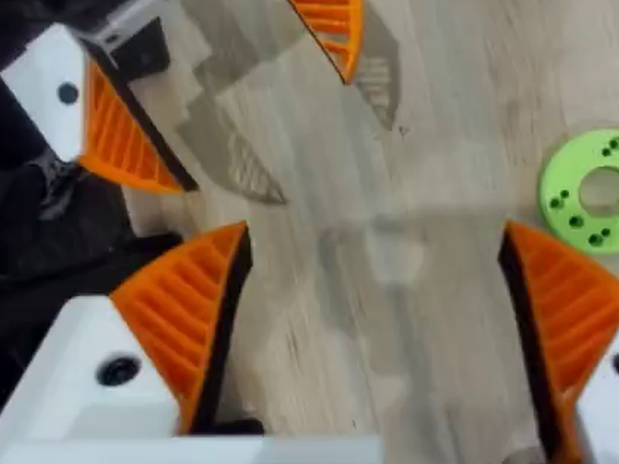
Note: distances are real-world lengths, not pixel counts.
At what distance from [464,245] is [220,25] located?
0.261 meters

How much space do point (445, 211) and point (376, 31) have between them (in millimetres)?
149

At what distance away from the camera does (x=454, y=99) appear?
40.4cm

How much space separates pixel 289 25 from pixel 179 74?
0.324 ft

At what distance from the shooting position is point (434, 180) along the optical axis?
413mm

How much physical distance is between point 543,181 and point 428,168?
0.282 ft

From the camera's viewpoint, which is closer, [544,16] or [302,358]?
[544,16]

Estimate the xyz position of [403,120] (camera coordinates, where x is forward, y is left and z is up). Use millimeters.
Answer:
(415, -73, 87)

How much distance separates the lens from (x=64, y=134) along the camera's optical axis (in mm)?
273

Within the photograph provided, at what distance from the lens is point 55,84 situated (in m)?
0.271

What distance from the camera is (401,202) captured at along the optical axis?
0.420m

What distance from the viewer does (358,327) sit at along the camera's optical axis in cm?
43.7

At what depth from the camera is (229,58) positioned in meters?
0.441

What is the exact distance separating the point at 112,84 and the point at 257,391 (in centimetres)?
28.4

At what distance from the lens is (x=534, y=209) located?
39.8cm

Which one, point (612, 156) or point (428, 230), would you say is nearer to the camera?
point (612, 156)

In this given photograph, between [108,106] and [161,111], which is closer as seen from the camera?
[108,106]

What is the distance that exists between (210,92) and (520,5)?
0.250 metres

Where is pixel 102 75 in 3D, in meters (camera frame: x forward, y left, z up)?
(0.273, 0.099, 0.076)

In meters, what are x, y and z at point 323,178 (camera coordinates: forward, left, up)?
(0.433, -0.012, 0.042)

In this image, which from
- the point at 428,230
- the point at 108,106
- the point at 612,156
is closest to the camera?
the point at 108,106

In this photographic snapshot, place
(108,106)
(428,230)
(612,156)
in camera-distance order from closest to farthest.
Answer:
(108,106), (612,156), (428,230)

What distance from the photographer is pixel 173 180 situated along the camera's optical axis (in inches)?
10.81
